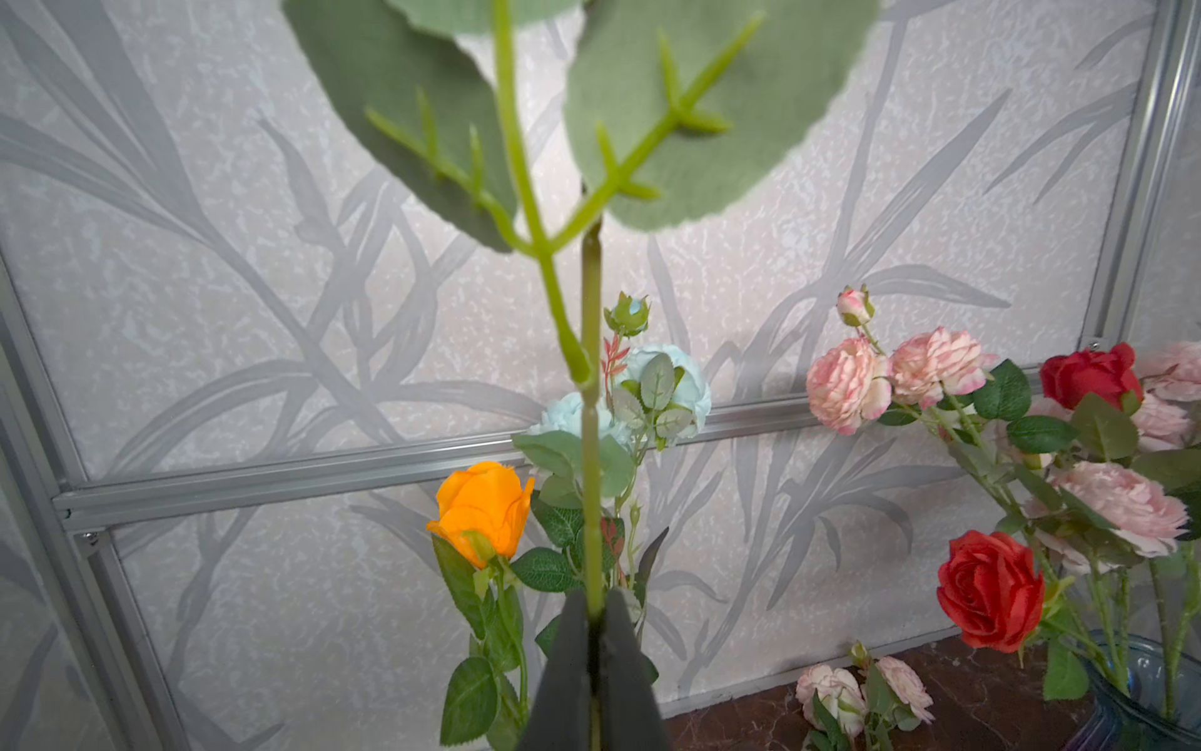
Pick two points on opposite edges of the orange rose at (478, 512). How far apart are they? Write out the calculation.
Real size ≈ 5.9 cm
Edges: (437, 498), (523, 528)
Size in the image = √((523 - 437)² + (528 - 498)²) = 91 px
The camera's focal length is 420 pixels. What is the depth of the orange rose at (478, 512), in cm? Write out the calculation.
Depth = focal length · real size / size in the image = 420 · 5.9 / 91 = 27.2 cm
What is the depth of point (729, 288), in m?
0.48
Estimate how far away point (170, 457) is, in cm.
39.9
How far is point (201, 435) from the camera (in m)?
0.40
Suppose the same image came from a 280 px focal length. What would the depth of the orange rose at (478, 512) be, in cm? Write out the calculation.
Depth = focal length · real size / size in the image = 280 · 5.9 / 91 = 18.2 cm
